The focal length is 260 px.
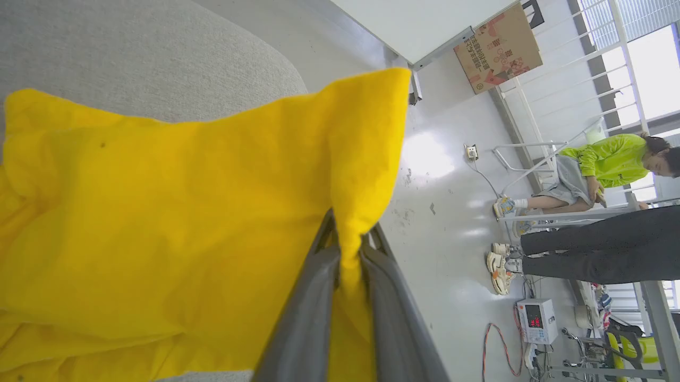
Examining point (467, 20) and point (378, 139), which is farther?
point (467, 20)

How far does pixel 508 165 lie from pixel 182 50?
2.641 meters

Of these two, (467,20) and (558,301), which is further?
(558,301)

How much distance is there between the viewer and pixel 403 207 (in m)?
1.094

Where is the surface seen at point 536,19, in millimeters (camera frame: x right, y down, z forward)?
(1668, -1457, 2135)

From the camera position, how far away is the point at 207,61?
242mm

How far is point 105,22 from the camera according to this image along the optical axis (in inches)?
7.36

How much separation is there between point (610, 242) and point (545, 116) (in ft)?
6.001

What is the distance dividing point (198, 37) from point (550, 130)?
333.3 centimetres

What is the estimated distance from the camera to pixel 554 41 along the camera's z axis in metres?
2.281

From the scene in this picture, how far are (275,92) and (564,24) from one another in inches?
121.75

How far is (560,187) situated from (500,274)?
78.7 cm

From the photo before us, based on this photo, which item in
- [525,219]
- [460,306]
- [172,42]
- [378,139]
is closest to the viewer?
[378,139]

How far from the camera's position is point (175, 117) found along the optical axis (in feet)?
0.672

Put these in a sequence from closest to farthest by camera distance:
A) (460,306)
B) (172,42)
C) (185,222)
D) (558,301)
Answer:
(185,222) → (172,42) → (460,306) → (558,301)

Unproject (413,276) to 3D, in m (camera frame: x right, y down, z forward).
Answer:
(0.290, 0.337, 1.032)

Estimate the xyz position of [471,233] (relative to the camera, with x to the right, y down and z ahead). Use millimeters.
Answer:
(740, 239, 1468)

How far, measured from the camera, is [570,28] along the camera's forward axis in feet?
7.158

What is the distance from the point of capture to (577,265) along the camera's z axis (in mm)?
1348

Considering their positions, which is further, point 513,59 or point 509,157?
point 509,157

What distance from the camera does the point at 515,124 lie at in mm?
2732

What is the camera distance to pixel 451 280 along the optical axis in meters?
1.209

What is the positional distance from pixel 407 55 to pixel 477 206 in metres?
0.989
